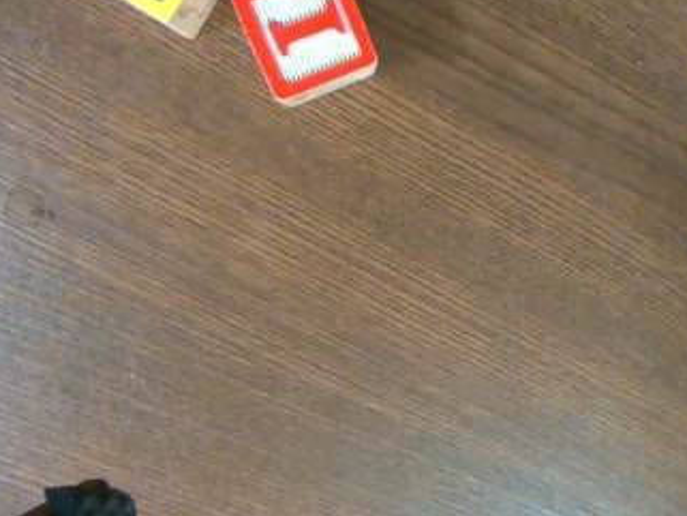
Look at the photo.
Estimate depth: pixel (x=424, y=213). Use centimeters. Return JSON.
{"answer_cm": 22.6}
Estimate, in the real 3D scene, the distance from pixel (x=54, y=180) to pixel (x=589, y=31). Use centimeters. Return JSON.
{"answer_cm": 17.2}
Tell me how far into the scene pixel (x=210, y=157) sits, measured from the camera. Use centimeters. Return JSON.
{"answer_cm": 22.5}
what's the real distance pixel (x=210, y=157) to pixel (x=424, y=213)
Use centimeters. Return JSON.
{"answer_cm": 6.8}
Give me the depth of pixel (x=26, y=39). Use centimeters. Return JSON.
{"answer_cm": 22.2}
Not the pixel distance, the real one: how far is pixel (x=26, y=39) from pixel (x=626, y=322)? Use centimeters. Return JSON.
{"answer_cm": 20.7}
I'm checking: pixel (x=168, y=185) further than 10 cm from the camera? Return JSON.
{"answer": true}
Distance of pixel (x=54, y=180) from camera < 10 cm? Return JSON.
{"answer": false}
